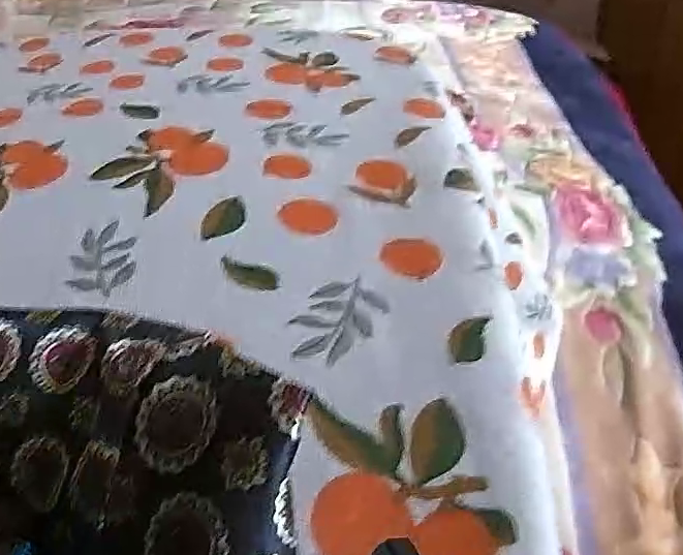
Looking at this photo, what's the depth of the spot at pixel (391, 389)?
I'd say 19.3 cm.
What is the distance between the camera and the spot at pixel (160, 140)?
Estimated at 28.8 cm.
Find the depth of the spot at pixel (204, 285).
That's 21.5 cm.
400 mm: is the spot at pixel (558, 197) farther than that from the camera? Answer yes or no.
yes
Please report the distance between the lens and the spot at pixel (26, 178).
That's 26.2 cm.
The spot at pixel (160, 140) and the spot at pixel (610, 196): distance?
It comes to 66.3 cm.
